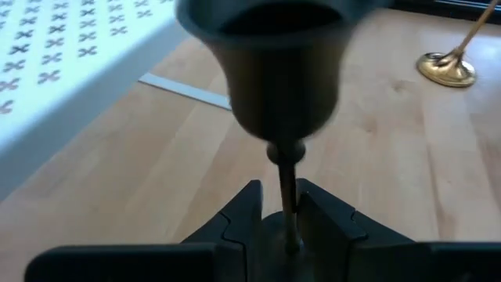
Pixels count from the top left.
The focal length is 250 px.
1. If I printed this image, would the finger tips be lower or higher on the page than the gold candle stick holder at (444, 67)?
Lower.
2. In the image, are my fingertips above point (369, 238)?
Yes.
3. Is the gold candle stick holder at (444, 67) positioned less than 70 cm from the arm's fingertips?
Yes.
